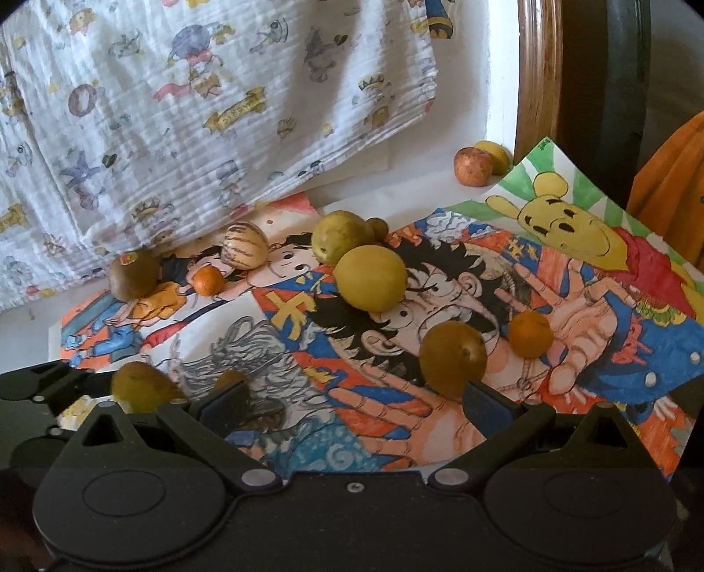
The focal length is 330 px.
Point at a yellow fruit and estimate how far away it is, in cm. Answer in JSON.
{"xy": [370, 275], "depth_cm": 26.3}
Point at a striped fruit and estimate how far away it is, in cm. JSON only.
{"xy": [245, 245], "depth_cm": 32.1}
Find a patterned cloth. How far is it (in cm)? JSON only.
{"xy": [152, 120], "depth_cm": 24.7}
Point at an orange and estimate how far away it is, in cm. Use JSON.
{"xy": [531, 336], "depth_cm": 22.3}
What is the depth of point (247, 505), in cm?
4.7
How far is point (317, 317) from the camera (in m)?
0.29
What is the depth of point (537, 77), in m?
0.36
